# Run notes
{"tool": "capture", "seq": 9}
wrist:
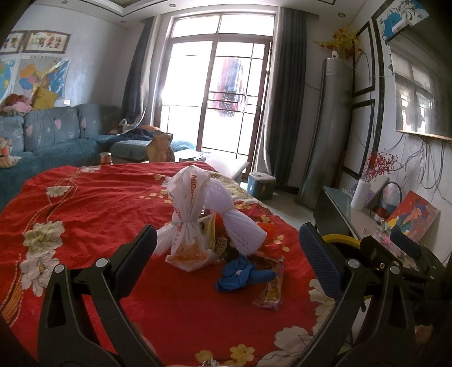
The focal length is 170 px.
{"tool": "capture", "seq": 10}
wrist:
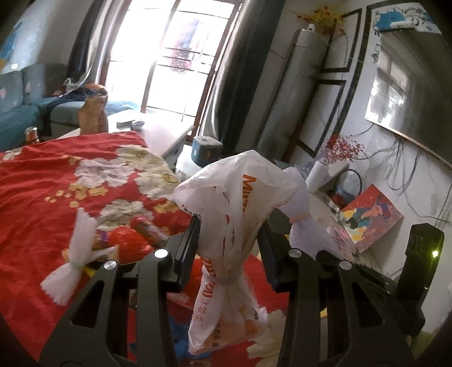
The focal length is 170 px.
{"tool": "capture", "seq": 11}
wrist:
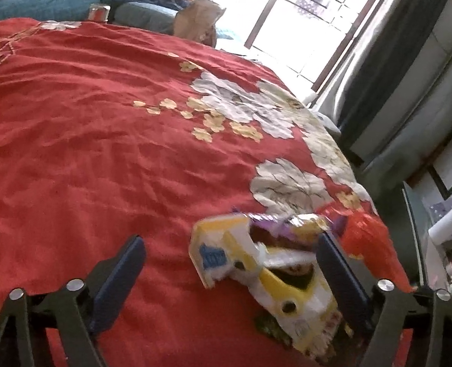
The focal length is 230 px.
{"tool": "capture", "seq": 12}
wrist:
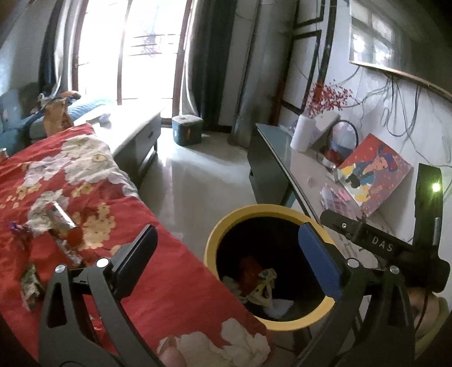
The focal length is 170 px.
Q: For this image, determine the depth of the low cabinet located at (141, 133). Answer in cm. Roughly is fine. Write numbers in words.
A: ninety-seven centimetres
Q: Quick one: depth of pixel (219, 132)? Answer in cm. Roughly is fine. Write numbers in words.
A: two hundred nine centimetres
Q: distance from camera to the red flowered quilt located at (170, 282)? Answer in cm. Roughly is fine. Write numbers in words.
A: sixteen centimetres
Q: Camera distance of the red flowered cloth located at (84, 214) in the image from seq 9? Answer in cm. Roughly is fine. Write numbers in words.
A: thirty centimetres
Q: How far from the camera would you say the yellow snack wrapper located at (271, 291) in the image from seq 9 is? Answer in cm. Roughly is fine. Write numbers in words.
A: twenty-two centimetres
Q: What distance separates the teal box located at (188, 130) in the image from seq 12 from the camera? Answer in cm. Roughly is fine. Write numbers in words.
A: one hundred sixty centimetres
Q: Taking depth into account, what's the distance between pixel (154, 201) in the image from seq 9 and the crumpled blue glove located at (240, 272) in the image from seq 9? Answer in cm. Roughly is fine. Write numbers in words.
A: thirty centimetres
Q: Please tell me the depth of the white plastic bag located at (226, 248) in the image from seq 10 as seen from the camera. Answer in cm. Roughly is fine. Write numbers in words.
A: ten centimetres
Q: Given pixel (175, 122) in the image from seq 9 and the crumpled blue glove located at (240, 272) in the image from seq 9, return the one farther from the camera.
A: pixel (175, 122) in the image from seq 9
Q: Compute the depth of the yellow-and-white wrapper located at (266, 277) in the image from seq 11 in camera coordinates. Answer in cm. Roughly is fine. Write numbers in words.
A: thirteen centimetres
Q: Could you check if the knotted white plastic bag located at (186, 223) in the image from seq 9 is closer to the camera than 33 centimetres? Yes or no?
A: yes
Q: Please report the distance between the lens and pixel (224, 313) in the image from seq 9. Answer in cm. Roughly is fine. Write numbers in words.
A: eighteen centimetres
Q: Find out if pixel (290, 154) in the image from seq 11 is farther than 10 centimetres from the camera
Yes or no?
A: yes
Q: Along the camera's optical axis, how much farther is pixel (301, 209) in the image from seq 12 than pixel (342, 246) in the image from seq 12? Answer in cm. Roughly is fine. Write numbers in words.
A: twenty centimetres
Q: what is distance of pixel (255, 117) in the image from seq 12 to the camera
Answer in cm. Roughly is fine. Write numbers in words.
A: one hundred sixty-six centimetres
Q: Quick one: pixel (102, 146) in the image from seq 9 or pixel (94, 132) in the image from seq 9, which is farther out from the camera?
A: pixel (94, 132) in the image from seq 9
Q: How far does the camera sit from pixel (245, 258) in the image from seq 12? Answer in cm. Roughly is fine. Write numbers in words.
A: forty-three centimetres
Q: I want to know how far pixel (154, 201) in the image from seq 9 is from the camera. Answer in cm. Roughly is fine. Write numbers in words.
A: forty-two centimetres
